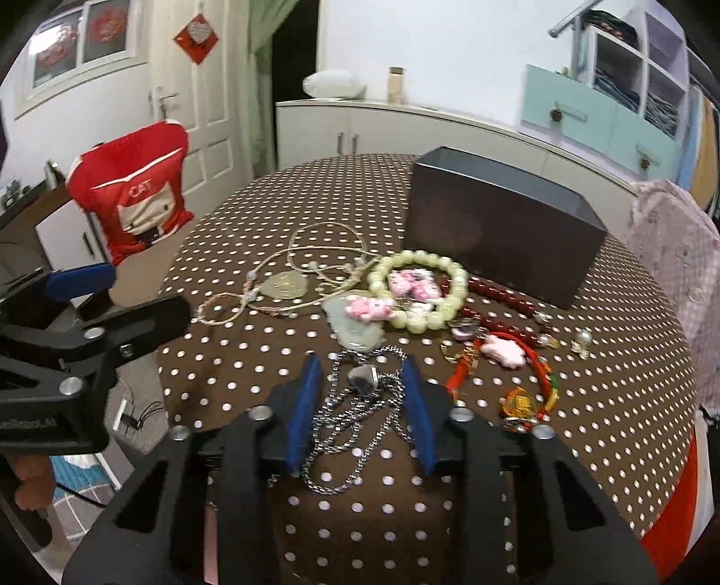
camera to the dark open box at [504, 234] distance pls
15.8 cm

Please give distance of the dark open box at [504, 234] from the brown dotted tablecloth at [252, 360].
16.4 cm

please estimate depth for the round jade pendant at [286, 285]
16.4 cm

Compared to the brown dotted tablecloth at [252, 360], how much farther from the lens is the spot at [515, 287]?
4.9 cm

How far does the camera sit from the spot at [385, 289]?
16.1 cm

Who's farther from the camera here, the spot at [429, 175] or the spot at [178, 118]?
the spot at [178, 118]

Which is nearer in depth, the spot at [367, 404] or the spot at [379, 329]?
the spot at [367, 404]

